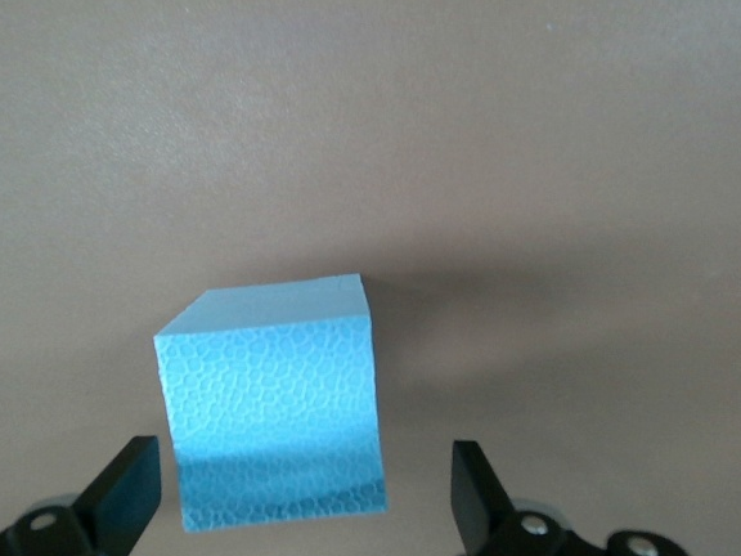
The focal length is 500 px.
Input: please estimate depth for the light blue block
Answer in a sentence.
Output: I'd say 13.0 centimeters.
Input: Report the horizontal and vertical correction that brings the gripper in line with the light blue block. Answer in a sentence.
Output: Jog 0.9 centimeters left and 3.8 centimeters up.
